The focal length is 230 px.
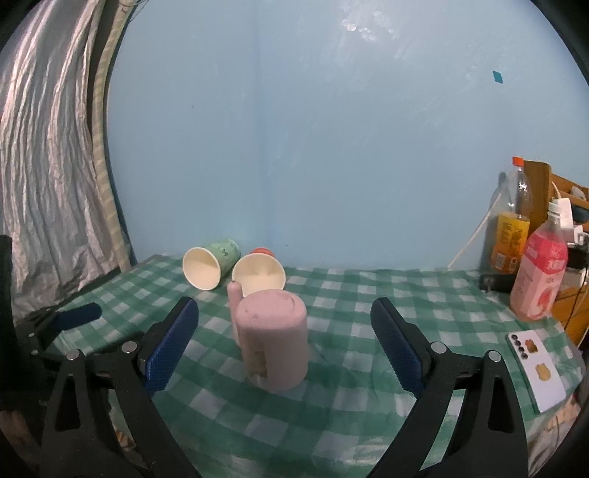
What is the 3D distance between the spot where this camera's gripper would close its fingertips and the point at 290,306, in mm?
82

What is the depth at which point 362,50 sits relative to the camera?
1.071ft

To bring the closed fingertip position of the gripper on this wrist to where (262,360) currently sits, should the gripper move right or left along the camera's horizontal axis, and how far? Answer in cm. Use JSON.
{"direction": "left", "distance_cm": 2.4}

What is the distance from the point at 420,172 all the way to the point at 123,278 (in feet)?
2.351

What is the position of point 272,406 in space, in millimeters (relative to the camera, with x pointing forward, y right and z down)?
(188, -14, 173)

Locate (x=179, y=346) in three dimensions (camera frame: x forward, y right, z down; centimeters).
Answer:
(8.1, -4.5, 4.6)

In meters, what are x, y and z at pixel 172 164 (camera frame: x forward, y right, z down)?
(0.521, -0.297, -0.194)

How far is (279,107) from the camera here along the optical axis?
0.414 meters

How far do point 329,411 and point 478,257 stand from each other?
47.8 cm

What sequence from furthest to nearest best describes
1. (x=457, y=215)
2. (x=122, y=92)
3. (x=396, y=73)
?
(x=122, y=92)
(x=457, y=215)
(x=396, y=73)

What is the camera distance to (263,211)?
1.637 ft

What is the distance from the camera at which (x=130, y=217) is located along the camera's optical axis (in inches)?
24.39

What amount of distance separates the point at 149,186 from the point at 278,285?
0.481 m

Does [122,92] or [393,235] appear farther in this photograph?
[122,92]

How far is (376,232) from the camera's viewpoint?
1.471ft

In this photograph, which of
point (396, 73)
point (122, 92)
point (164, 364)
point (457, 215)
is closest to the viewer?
point (164, 364)

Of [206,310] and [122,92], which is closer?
[206,310]

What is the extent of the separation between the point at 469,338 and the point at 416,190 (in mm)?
298

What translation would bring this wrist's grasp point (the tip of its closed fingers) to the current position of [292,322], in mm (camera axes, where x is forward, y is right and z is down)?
(60, 4, 37)

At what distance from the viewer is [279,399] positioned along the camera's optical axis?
19.6 cm

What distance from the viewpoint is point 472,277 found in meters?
0.366

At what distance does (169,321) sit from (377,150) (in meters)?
0.439

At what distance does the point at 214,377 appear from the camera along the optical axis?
0.735ft

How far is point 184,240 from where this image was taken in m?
0.581

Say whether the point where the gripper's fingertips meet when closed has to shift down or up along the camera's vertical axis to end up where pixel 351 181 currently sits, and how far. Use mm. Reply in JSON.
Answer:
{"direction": "up", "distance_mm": 150}

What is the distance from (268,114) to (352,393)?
0.495m

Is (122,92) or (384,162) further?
(122,92)
